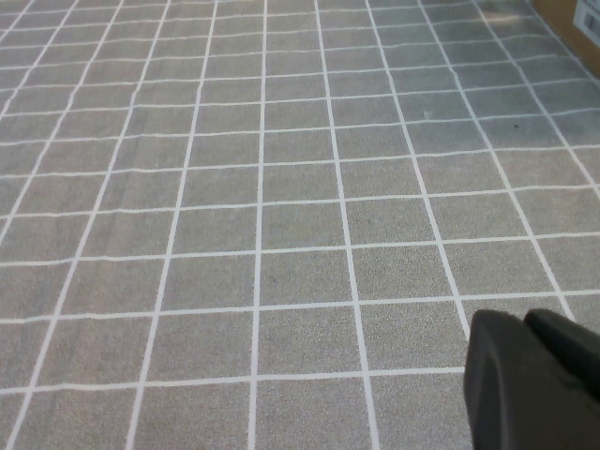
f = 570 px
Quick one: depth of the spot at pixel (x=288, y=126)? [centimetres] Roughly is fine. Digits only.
40
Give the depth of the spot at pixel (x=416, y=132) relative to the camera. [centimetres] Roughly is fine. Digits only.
38
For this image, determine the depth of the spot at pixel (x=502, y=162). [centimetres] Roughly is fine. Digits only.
35
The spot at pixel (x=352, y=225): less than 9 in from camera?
No
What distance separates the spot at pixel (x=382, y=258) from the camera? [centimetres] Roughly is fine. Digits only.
30
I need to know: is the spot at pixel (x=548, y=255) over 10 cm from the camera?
Yes
